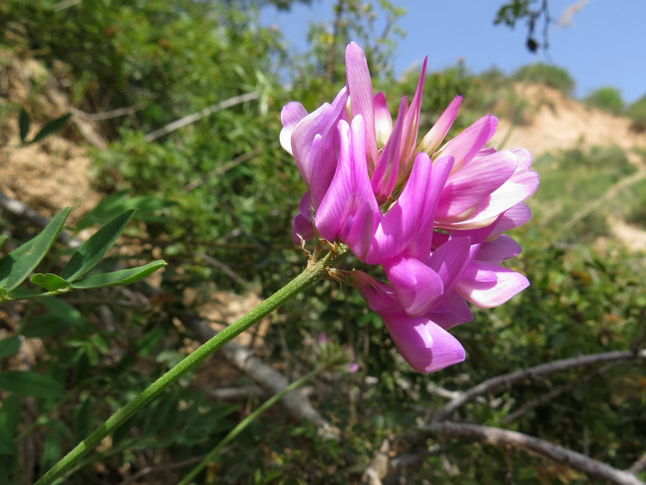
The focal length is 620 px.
Guess the length of the magenta petal seen at (351, 194).
Physically, the magenta petal seen at (351, 194) is about 1.9 cm in length.

Ignore everything else; how wide is the magenta petal seen at (351, 194)?
The magenta petal seen at (351, 194) measures 0.7 cm across.

Would you say the pink flower cluster seen at (412, 208) is wider than 8 cm? Write 1 for yes and 0 for no.
0

How far apart are the pink flower cluster seen at (412, 208) and the magenta petal seen at (351, 194) in real space, point to point?
The actual distance between the pink flower cluster seen at (412, 208) and the magenta petal seen at (351, 194) is close to 0.9 cm.

